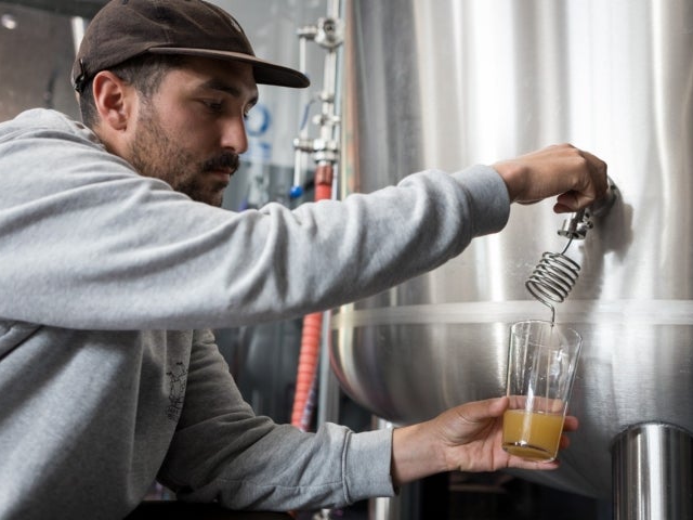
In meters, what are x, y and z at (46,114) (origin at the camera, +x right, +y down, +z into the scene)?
(-0.26, -0.13, 0.74)

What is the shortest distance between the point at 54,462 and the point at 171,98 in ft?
1.22

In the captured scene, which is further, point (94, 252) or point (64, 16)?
point (64, 16)

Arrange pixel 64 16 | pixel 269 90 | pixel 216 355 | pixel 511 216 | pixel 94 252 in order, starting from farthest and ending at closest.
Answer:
pixel 269 90, pixel 64 16, pixel 216 355, pixel 511 216, pixel 94 252

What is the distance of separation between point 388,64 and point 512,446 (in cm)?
48

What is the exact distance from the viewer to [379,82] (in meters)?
1.00

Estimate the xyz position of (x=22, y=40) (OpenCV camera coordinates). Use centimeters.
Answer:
(-71, -48, 184)

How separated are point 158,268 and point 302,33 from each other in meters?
1.27

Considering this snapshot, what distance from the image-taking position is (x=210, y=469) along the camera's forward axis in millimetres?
918

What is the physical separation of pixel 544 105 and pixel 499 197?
175mm

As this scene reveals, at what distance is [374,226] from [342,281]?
5 centimetres

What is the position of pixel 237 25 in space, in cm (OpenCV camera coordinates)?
(-12, -25, 90)

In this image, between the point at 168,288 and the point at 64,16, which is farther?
the point at 64,16

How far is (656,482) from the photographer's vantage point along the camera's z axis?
0.71 meters

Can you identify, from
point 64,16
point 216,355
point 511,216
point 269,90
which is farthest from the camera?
point 269,90

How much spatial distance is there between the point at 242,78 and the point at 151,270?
0.34 m

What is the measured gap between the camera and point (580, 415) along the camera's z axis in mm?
767

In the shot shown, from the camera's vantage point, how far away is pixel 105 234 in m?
0.61

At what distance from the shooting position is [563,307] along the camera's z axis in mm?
757

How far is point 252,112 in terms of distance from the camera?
2.18m

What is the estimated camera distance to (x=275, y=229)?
0.62m

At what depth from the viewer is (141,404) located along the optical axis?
84cm

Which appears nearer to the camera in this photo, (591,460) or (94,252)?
(94,252)
